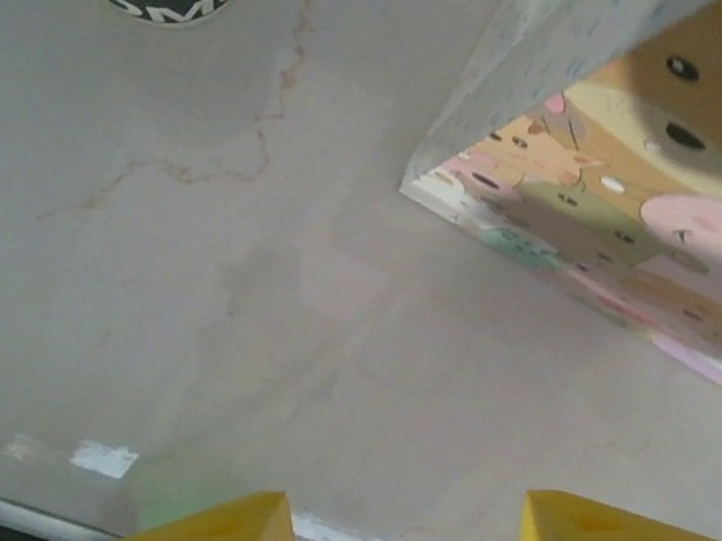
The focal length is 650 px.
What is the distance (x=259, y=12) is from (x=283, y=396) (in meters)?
0.155

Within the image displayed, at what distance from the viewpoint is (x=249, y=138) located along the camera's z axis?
0.264m

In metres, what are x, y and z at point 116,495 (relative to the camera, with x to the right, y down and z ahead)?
(-0.095, 0.088, 0.257)

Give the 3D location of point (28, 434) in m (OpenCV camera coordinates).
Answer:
(-0.126, 0.063, 0.252)

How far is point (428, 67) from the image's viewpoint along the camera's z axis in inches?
10.79

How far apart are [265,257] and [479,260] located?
90 millimetres

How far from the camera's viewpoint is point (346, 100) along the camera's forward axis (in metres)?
0.269

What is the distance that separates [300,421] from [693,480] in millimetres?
184

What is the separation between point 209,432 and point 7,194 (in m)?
0.119

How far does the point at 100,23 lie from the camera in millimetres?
255

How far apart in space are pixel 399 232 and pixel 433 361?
5.6 cm

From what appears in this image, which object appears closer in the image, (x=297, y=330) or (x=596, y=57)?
(x=596, y=57)

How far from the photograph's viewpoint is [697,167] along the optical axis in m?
0.106

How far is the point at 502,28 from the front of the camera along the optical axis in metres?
0.245

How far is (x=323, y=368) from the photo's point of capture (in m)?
0.268

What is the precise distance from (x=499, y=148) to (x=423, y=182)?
0.271 feet

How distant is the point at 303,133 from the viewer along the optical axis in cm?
26.7

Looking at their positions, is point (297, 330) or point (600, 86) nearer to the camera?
point (600, 86)

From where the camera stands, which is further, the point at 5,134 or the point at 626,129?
the point at 5,134

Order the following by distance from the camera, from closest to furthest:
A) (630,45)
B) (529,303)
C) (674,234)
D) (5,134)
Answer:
1. (630,45)
2. (674,234)
3. (5,134)
4. (529,303)

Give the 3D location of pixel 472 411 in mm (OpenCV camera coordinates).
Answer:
(48, 60, 277)

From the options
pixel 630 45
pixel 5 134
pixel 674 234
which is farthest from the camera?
pixel 5 134

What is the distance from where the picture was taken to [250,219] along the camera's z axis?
264mm
